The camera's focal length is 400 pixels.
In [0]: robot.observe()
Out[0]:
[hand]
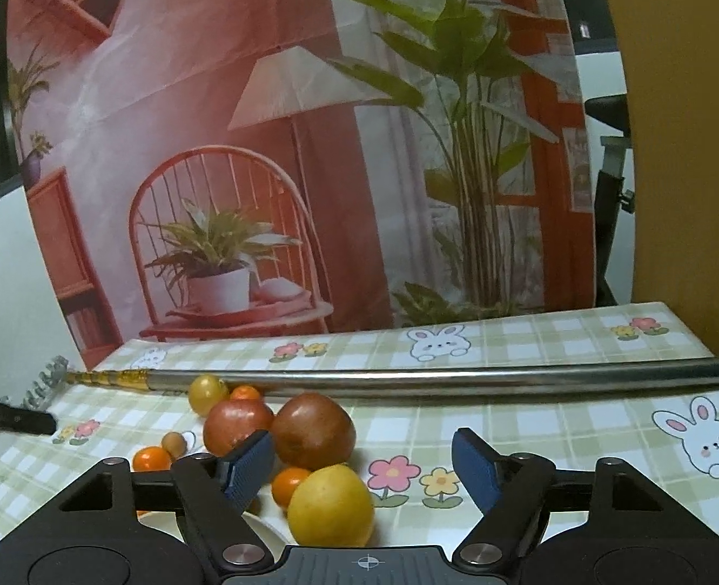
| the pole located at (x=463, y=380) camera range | 0.353 m |
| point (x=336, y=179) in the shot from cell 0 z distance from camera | 0.677 m |
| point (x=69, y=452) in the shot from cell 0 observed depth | 0.382 m |
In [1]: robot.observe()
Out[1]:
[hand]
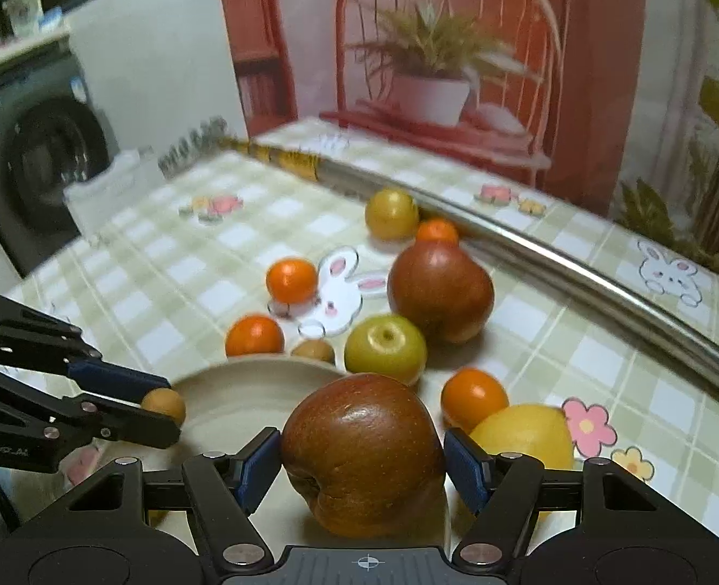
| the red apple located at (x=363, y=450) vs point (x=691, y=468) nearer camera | The red apple located at (x=363, y=450) |
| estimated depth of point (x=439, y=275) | 0.238 m |
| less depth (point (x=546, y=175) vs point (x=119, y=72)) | Point (x=546, y=175) |
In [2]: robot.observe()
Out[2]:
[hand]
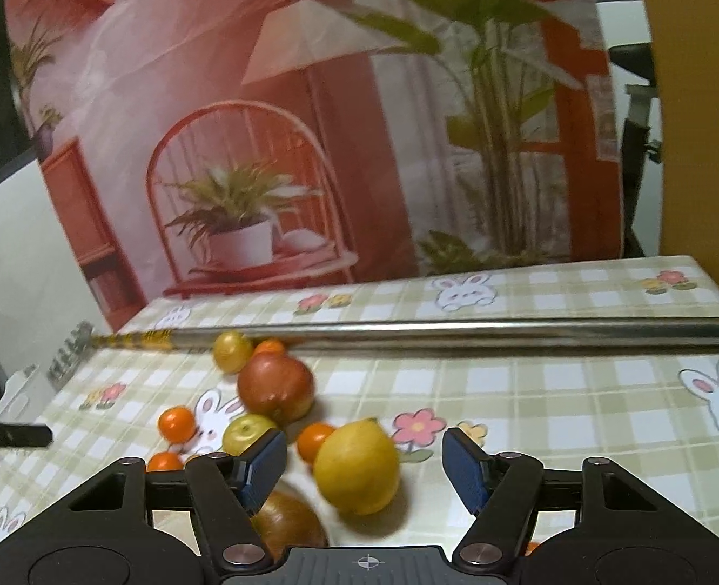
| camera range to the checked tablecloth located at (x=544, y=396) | 0.290 m |
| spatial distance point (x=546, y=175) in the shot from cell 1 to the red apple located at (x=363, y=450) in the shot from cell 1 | 0.614 m |
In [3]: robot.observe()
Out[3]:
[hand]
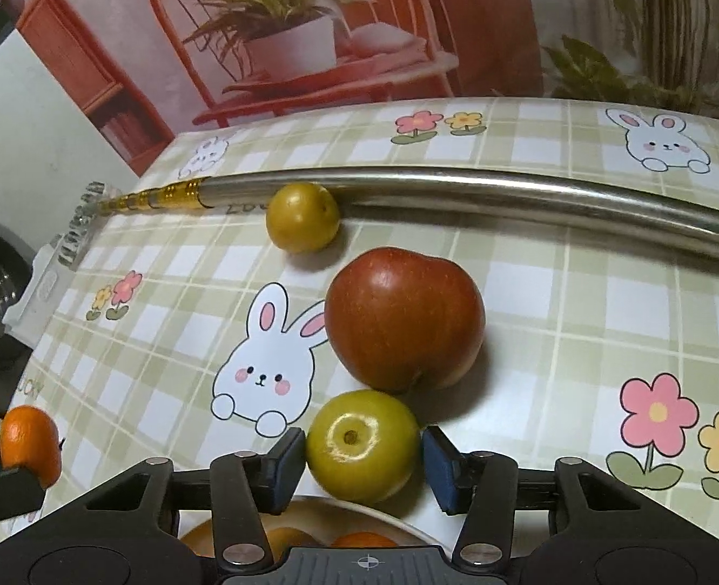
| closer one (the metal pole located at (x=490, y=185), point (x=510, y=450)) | Point (x=510, y=450) |
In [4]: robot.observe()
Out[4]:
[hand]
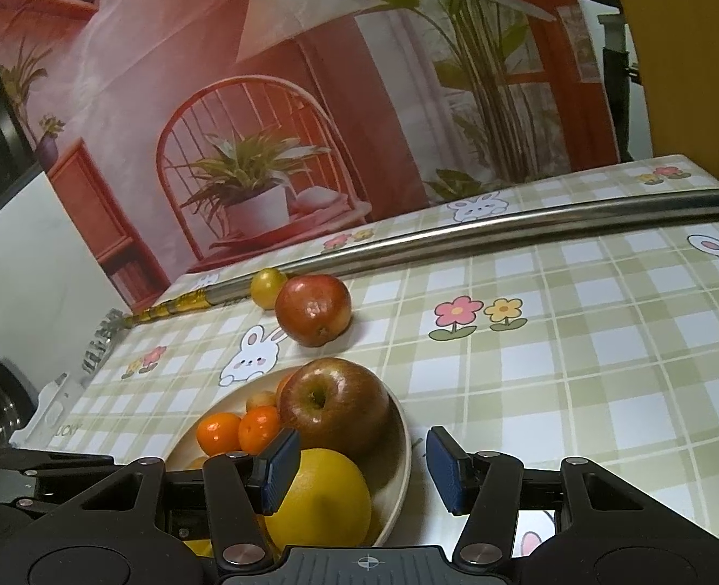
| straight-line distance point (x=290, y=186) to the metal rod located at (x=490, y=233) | 0.505 m |
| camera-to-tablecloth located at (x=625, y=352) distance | 0.220 m |
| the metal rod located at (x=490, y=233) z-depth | 0.380 m |
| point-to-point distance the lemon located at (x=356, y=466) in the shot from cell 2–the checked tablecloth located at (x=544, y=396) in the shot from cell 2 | 0.166 m |
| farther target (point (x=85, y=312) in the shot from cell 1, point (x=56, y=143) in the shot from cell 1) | Point (x=56, y=143) in the shot from cell 1 |
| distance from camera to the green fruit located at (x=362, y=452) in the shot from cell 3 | 0.140 m |
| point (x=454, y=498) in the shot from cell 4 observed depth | 0.092 m |
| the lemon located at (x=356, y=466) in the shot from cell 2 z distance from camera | 0.221 m |
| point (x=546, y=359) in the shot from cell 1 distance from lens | 0.248 m |
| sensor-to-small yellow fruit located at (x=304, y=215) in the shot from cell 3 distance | 0.240 m |
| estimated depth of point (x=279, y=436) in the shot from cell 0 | 0.294 m |
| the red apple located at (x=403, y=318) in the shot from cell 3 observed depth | 0.153 m |
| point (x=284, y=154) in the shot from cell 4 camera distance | 0.746 m |
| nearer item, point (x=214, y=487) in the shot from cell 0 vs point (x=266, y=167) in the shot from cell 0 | Point (x=214, y=487) in the shot from cell 0 |
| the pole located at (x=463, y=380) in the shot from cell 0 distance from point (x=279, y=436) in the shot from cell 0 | 0.171 m |
